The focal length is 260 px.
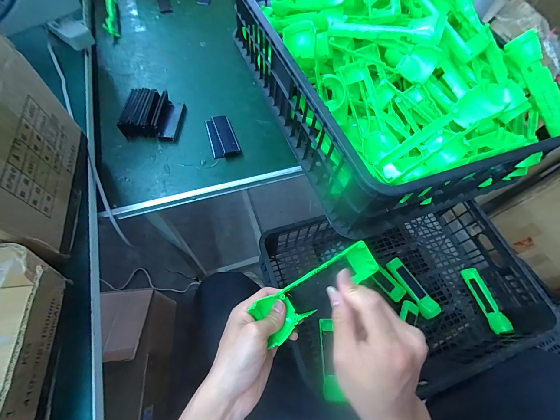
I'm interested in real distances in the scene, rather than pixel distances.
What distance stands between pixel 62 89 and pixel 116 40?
23.5cm

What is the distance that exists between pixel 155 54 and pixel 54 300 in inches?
22.51

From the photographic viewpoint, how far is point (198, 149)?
48.2 cm

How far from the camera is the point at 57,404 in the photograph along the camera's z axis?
277 mm

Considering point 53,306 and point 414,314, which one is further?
point 414,314

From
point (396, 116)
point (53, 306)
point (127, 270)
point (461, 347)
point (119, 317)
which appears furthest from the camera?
point (127, 270)

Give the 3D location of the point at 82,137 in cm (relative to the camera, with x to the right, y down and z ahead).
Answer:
(-30.8, -11.3, 41.0)

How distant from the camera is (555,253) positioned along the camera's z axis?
976mm

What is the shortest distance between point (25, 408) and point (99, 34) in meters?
0.77

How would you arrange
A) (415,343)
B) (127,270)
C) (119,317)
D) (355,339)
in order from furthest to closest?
(127,270)
(119,317)
(355,339)
(415,343)

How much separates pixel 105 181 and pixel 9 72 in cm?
18.1

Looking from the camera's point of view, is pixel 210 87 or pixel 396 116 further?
pixel 210 87

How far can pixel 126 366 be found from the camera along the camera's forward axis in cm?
66.5

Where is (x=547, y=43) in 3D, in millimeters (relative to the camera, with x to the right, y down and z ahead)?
(781, -487, 770)

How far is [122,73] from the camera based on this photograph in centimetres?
57.6

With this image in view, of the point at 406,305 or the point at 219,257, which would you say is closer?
the point at 406,305

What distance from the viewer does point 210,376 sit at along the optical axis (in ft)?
0.84

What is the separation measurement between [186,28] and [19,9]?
1.032 ft

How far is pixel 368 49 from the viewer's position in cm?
43.4

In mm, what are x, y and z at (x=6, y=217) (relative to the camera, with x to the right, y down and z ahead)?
(-260, 7, 251)

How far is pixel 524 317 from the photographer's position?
658 millimetres

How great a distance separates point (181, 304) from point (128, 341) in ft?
1.22

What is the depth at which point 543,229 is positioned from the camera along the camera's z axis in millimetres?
993
